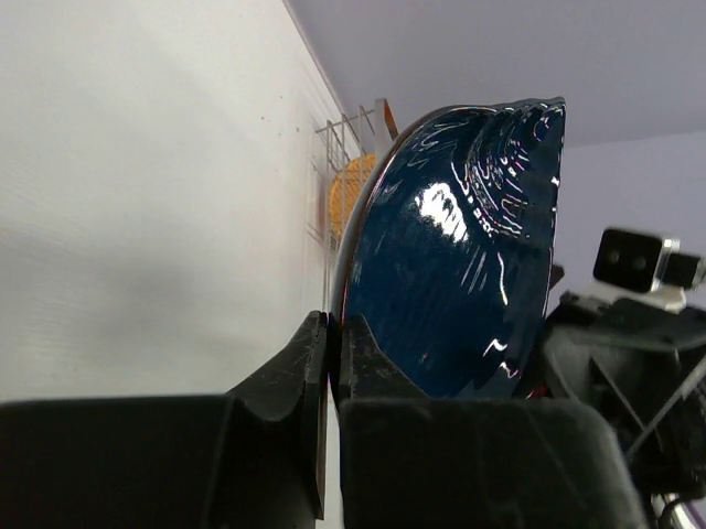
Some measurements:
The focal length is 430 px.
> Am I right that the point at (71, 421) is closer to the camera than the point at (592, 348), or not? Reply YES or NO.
YES
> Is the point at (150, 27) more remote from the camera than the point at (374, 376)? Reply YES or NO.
YES
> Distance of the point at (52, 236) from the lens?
227 millimetres
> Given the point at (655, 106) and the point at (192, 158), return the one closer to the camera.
The point at (192, 158)
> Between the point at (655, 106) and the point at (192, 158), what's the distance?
867 millimetres
